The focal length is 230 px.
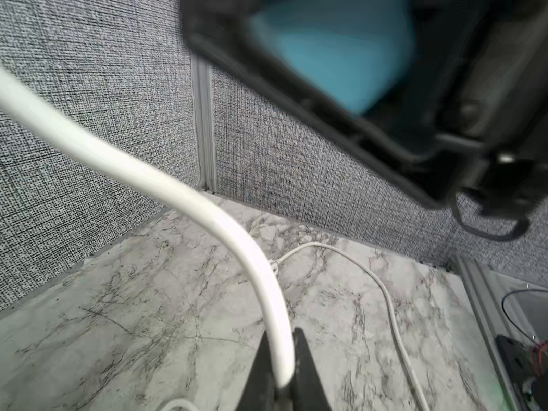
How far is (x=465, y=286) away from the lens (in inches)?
18.83

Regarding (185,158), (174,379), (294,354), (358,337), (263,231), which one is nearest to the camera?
(294,354)

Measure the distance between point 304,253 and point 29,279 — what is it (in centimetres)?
48.6

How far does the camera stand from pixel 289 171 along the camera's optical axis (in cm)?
63.9

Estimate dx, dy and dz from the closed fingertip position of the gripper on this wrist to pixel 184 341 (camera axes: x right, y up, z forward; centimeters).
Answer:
(-13.0, -13.2, 23.5)

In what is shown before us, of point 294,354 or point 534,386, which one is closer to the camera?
point 294,354

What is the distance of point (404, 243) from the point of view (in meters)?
0.598

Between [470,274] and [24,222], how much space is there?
855 mm

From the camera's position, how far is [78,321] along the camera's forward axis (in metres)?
0.339

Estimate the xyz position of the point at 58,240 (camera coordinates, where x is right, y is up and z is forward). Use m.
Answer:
(-0.380, -0.058, 0.410)

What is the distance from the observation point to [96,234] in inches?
18.31

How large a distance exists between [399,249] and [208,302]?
50.3 cm

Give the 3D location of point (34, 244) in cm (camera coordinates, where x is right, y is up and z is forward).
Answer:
(-39.1, -5.9, 38.2)

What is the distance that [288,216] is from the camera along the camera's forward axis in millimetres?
702

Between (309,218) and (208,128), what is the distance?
377mm

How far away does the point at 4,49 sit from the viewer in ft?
1.007

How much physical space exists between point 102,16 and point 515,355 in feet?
2.765

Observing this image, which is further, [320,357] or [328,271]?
[328,271]

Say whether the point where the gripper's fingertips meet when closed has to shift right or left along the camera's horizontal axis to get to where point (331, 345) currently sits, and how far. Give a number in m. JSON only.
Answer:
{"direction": "right", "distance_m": 0.087}

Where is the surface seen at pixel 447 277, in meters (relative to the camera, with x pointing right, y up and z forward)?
(0.379, -0.148, 0.493)

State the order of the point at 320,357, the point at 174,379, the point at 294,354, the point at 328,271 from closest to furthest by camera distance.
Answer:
the point at 294,354, the point at 174,379, the point at 320,357, the point at 328,271

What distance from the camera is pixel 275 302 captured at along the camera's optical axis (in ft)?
0.235

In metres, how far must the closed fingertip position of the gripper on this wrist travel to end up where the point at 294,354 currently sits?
0.026

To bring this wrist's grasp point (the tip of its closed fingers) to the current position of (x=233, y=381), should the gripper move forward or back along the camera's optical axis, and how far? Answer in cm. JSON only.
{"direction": "forward", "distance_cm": 20.2}

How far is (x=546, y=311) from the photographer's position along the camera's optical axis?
0.435 meters

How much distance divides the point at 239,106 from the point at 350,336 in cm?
55.0

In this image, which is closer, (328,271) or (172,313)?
(172,313)
